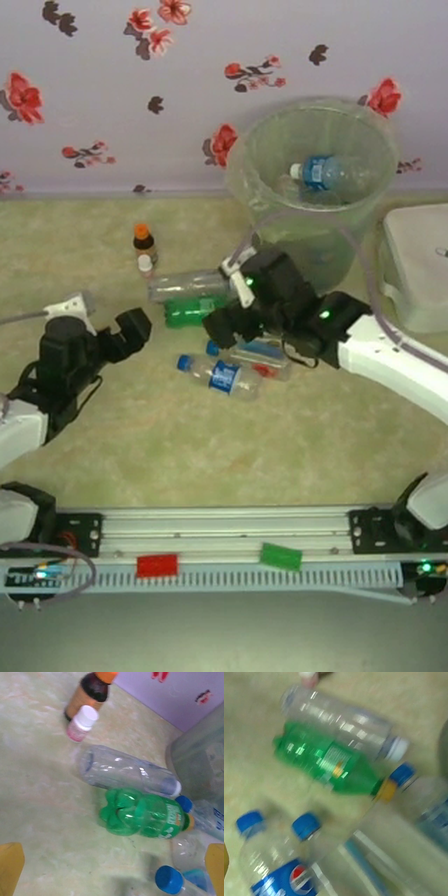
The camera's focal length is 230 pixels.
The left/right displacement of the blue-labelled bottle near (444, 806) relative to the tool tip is 11.9 cm right.
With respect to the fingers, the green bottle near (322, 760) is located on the left.
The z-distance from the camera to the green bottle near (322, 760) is 26.3 cm.
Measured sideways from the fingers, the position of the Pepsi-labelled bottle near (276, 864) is 6.1 cm left.
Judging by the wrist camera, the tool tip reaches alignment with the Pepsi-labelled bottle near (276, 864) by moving down.
